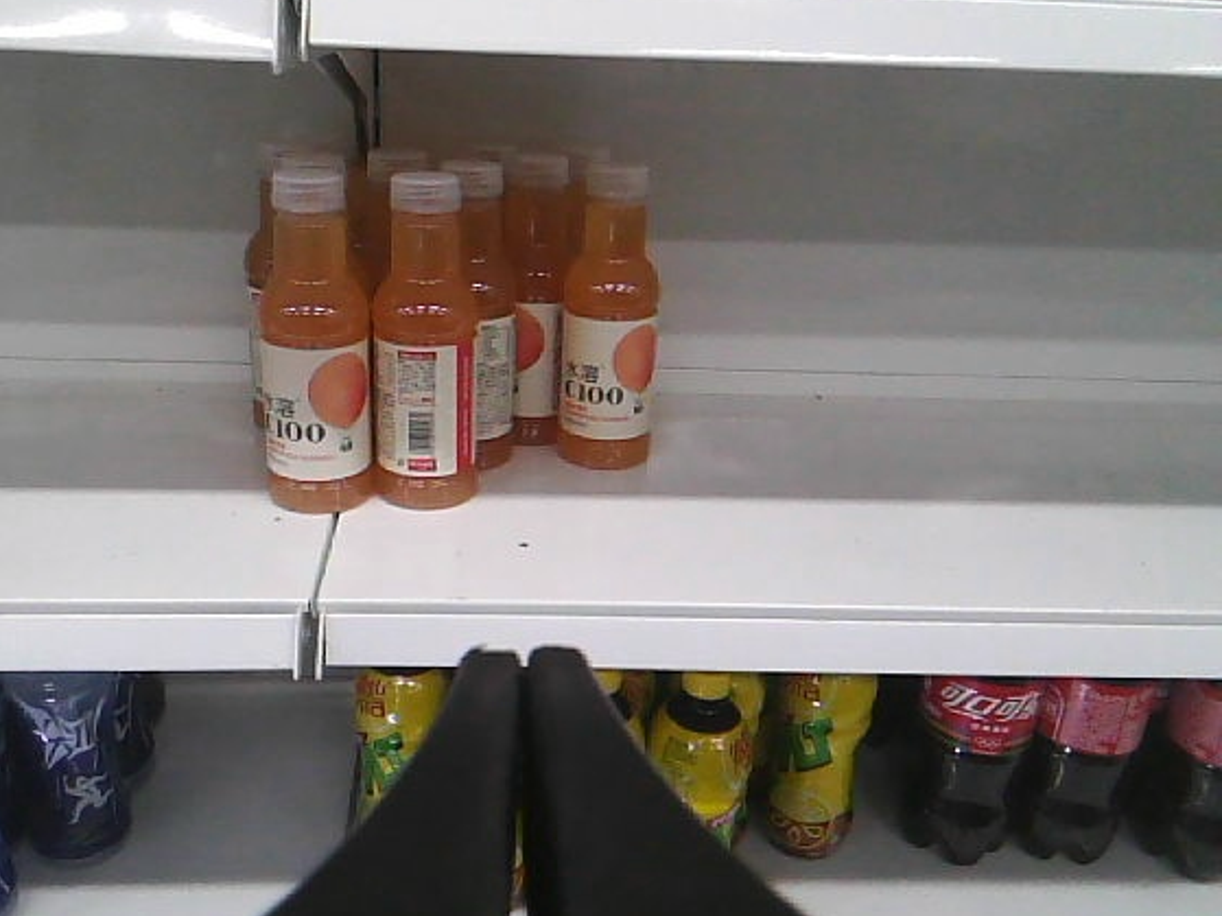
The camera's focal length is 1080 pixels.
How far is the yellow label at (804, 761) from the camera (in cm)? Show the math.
True size ≈ 5.8 cm
Edge pixels: (771, 757), (854, 768)
Size in pixels = √((854 − 771)² + (768 − 757)²) = 84 px
Distance from the camera = focal length × true size / size in pixels = 1080 × 5.8 / 84 = 74.6 cm
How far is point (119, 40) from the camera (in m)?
0.432
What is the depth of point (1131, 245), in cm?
84.9
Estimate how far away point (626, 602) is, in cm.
57.3
